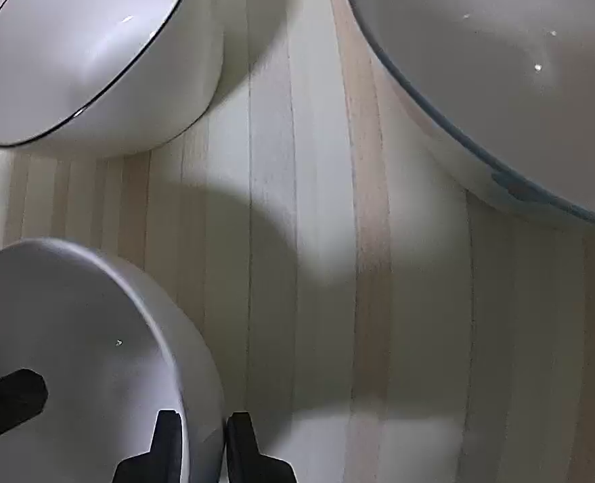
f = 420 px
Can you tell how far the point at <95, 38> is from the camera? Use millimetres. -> 194 millimetres
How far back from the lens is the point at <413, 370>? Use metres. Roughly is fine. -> 0.13 metres
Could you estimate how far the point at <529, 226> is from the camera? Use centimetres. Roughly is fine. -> 13 centimetres
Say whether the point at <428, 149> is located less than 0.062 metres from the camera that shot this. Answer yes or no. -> no
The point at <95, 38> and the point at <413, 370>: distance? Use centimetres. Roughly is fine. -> 22 centimetres
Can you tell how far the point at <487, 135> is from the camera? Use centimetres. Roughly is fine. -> 14 centimetres
